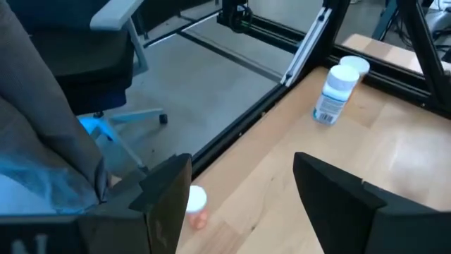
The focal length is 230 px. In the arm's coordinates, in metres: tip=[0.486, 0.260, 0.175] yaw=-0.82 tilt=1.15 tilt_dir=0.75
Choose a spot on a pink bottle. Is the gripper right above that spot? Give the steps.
Pink bottle: at (196, 207)
Going straight down, the gripper lands: below the image
Gap right in the image: about -0.037 m
Gap up in the image: about 0.034 m
Image right, in the arm's axes = (cos(yaw), sin(yaw)) = (cos(-0.82), sin(-0.82)) = (0.682, -0.731)
Image up, in the arm's axes = (-sin(yaw), cos(yaw)) = (0.731, 0.682)
Move = gap right * image right + gap up * image up = -0.037 * (0.682, -0.731) + 0.034 * (0.731, 0.682) = (0.000, 0.050) m
Goal = tip + move = (0.486, 0.260) + (0.000, 0.050) = (0.486, 0.310) m
Length of the move = sqrt(0.000^2 + 0.050^2) = 0.050 m
Lined up (within 0.02 m)? 0.050 >= 0.02, so no
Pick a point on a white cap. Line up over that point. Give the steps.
White cap: at (198, 194)
Going straight down, the gripper lands: below the image
Gap right in the image: about -0.035 m
Gap up in the image: about 0.046 m
Image right, in the arm's axes = (cos(yaw), sin(yaw)) = (cos(-0.82), sin(-0.82)) = (0.682, -0.731)
Image up, in the arm's axes = (-sin(yaw), cos(yaw)) = (0.731, 0.682)
Move = gap right * image right + gap up * image up = -0.035 * (0.682, -0.731) + 0.046 * (0.731, 0.682) = (0.010, 0.057) m
Goal = tip + move = (0.486, 0.260) + (0.010, 0.057) = (0.496, 0.317) m
Length of the move = sqrt(0.010^2 + 0.057^2) = 0.058 m
Already lined up (within 0.02 m)? 0.058 >= 0.02, so no
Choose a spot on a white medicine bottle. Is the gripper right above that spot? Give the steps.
White medicine bottle: at (343, 76)
Going straight down, the gripper lands: below the image
Gap right in the image: about 0.157 m
Gap up in the image: about 0.208 m
Image right, in the arm's axes = (cos(yaw), sin(yaw)) = (cos(-0.82), sin(-0.82)) = (0.682, -0.731)
Image up, in the arm's axes = (-sin(yaw), cos(yaw)) = (0.731, 0.682)
Move = gap right * image right + gap up * image up = 0.157 * (0.682, -0.731) + 0.208 * (0.731, 0.682) = (0.259, 0.027) m
Goal = tip + move = (0.486, 0.260) + (0.259, 0.027) = (0.745, 0.287) m
Length of the move = sqrt(0.259^2 + 0.027^2) = 0.260 m
Lined up (within 0.02 m)? 0.260 >= 0.02, so no
